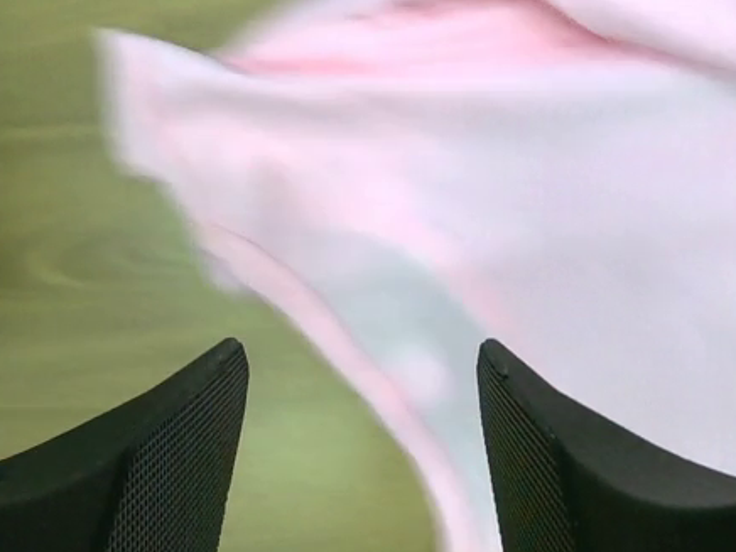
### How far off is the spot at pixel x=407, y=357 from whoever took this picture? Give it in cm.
26.6

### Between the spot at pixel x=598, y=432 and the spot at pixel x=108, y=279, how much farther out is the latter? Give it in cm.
18.5

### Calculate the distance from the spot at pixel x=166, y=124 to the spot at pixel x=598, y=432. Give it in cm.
22.2

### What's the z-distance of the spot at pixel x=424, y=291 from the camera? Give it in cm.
26.2

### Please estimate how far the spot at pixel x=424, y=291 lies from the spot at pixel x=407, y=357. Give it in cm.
2.8

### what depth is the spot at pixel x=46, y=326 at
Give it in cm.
28.1

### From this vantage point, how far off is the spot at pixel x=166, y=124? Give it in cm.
26.4

